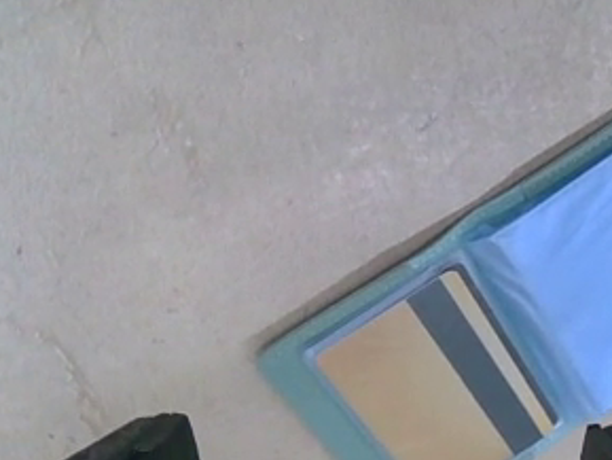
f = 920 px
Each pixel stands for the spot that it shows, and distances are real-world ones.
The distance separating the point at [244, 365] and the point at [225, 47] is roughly 103 millimeters.
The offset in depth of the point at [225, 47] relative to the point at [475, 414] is -62 millimeters.
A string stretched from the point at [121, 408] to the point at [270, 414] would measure 48 millimeters.
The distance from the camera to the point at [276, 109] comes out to 266 millimeters.
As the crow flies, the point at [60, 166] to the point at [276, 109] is 61 millimeters.
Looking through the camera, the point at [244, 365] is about 301 millimeters away.
